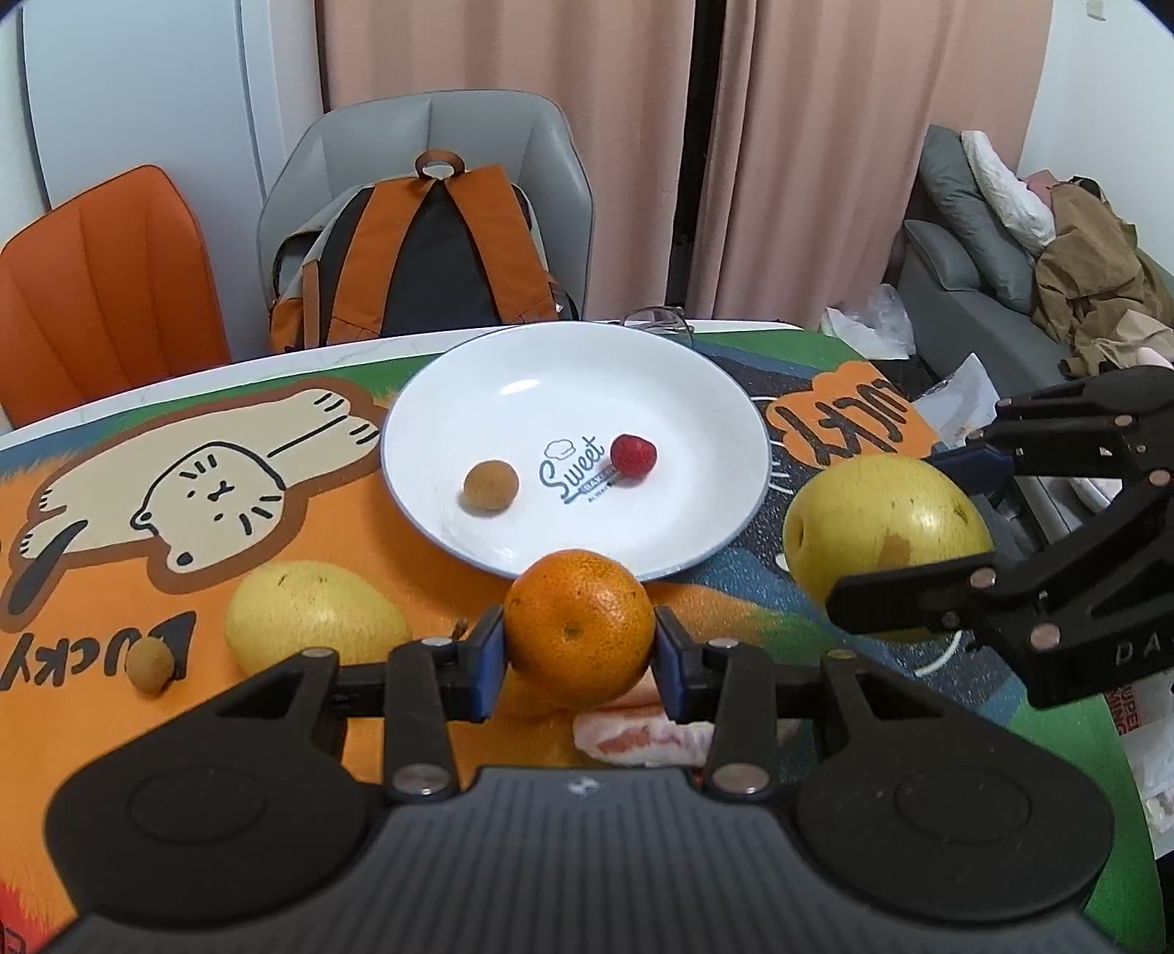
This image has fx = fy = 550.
**If you swept your eyes down from the top edge of the picture, which of the tangerine at (580, 621) or the small red fruit at (633, 455) would you come to first?**
the small red fruit

**If this were one lens of a stereo pair, which would show the larger disparity between left and right images: the small brown round fruit at (491, 485) or the tangerine at (580, 621)?**
the tangerine

**If rows were numbered upward starting from the bottom edge, which of the small red fruit at (633, 455) or the tangerine at (580, 621) would be in a lower-numbered row?**
the tangerine

